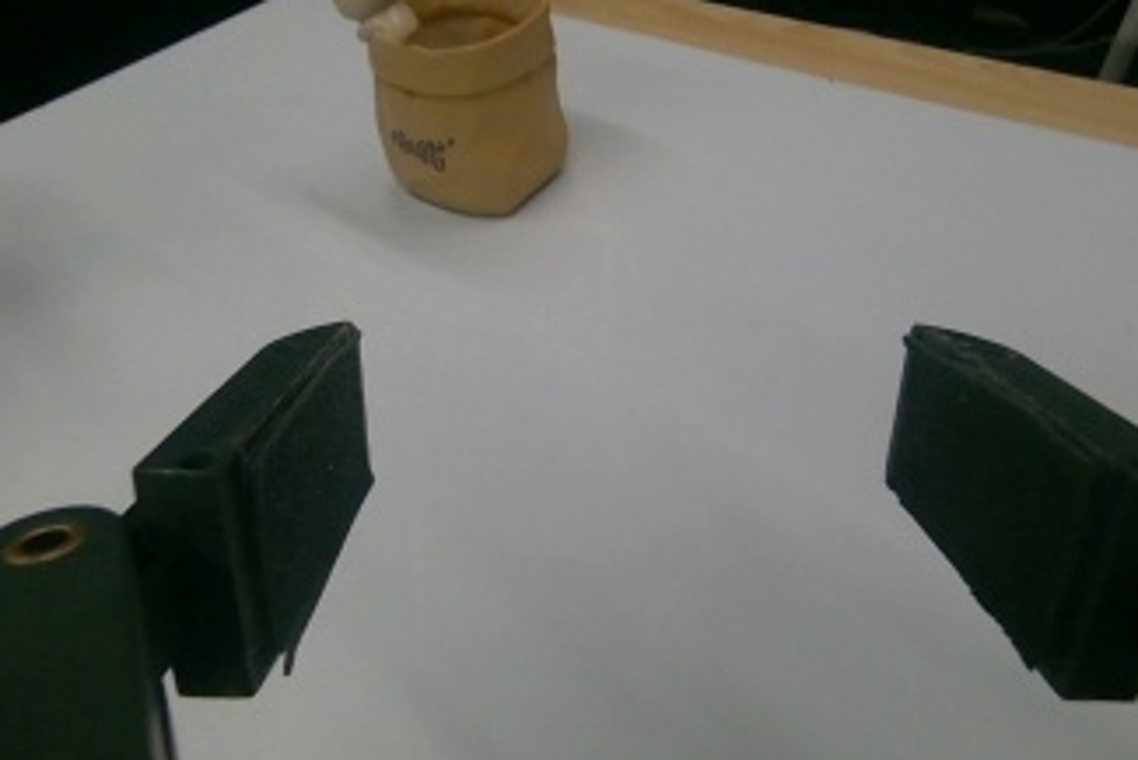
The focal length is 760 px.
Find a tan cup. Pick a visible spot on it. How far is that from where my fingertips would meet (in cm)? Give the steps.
Where the fingertips would meet: pixel (629, 398), depth ~ 11.2 cm
Tan cup: pixel (470, 117), depth ~ 29.7 cm
Forward = object depth - fingertip depth = 29.7 - 11.2 = 18.5 cm
Right of the fingertips ~ -4.7 cm
Down from the fingertips ~ -9.9 cm
Distance = sqrt(forward**2 + right**2 + down**2) = sqrt(18.5**2 + (-4.7)**2 + (-9.9)**2) = 21.5 cm
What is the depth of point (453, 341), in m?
0.281
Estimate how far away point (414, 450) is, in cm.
24.7
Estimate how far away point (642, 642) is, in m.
0.195
